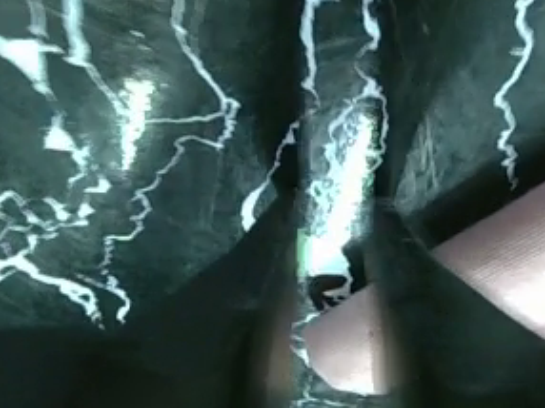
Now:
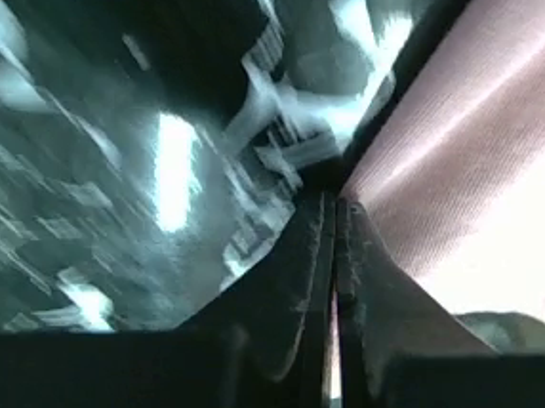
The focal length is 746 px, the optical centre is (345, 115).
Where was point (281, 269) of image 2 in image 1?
on the gripper
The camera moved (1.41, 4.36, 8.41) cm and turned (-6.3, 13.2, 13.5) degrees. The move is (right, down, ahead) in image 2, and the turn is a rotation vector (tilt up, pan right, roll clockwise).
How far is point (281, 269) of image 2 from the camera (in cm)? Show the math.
Same point in image 1: it moves with the camera, so can't triangulate
Depth ≈ 9.9 cm
